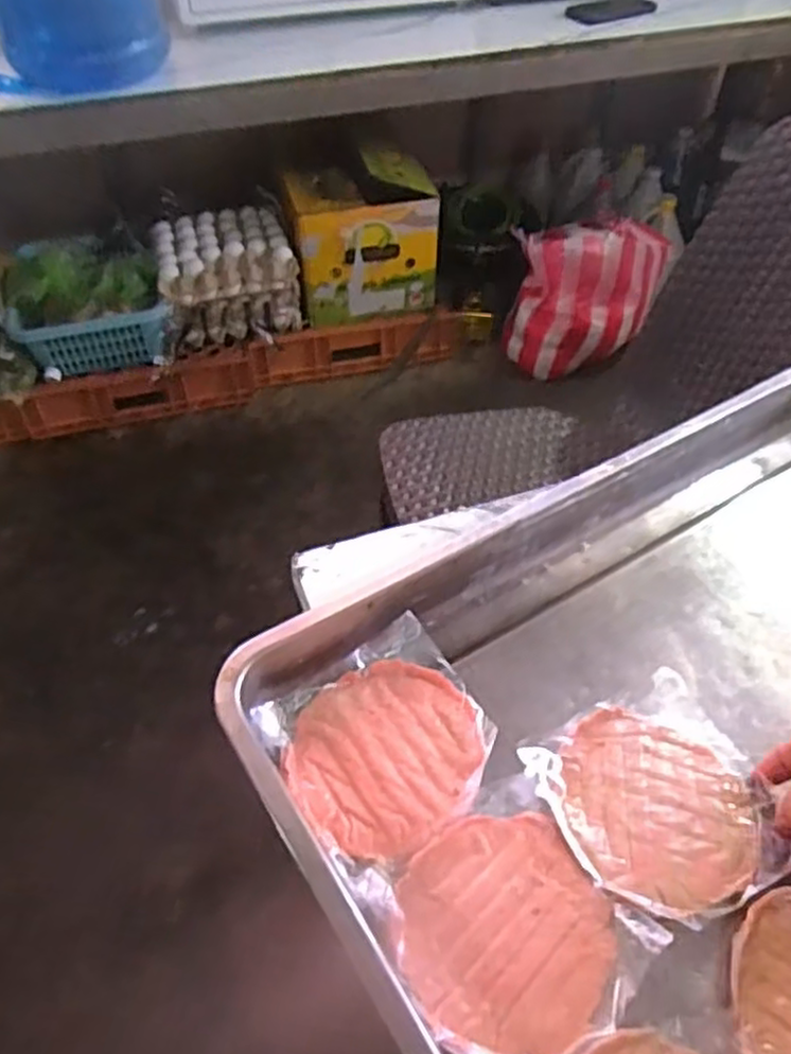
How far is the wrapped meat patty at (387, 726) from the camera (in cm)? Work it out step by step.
Opposite edges: (325, 671), (438, 831)
True span ≈ 11.2 cm
Span in pixels = sqrt((438 - 325)^2 + (831 - 671)^2) = 196 px
Focal length ≈ 770 px
Distance from the camera = focal length * true span / span in pixels = 770 * 11.2 / 196 = 44.0 cm
